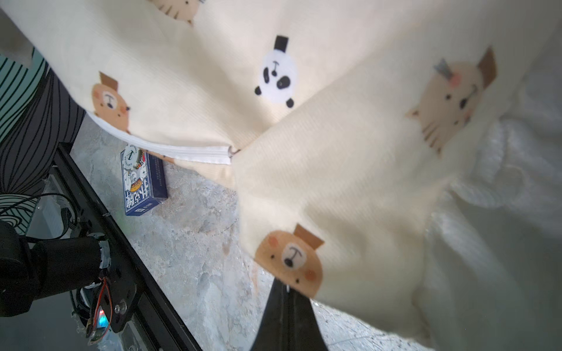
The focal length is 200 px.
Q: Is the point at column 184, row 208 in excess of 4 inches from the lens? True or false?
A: True
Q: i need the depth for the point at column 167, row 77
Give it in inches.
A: 4.6 inches
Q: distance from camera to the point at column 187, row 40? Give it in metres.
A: 0.126 metres
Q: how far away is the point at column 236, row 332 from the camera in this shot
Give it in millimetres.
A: 195 millimetres
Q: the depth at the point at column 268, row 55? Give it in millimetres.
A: 107 millimetres
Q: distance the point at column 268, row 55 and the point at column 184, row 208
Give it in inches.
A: 8.3 inches
